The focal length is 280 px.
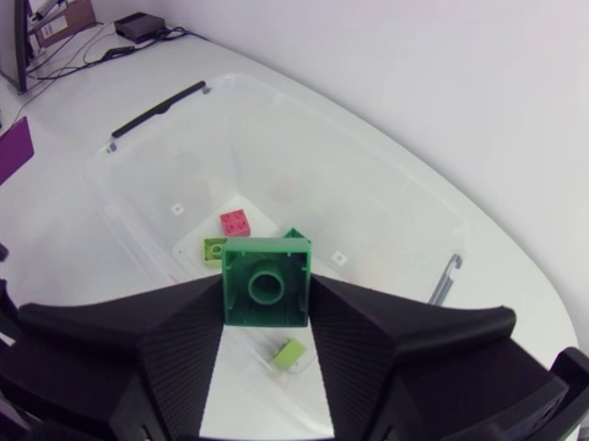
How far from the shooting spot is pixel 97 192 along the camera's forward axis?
0.566 ft

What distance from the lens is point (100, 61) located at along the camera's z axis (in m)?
0.597

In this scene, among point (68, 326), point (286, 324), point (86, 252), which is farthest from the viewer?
point (86, 252)

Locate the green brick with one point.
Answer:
(266, 284)

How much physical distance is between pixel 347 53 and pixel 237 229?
0.379 m

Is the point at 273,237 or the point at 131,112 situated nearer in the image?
the point at 273,237

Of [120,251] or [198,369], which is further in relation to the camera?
[120,251]

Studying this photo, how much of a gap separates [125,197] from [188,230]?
0.132 m

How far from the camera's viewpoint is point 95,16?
1.195m

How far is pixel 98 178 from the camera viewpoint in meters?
0.183

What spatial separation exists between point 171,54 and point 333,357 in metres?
0.814

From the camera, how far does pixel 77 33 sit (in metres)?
0.794

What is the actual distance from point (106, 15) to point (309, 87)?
1552mm

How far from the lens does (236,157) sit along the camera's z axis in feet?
1.100

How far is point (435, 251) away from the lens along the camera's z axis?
22.1 centimetres

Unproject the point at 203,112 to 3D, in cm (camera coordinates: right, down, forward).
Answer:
(-9.1, -11.0, 25.7)

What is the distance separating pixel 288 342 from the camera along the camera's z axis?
0.266m

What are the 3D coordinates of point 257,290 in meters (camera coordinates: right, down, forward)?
(-0.013, 0.025, 0.096)
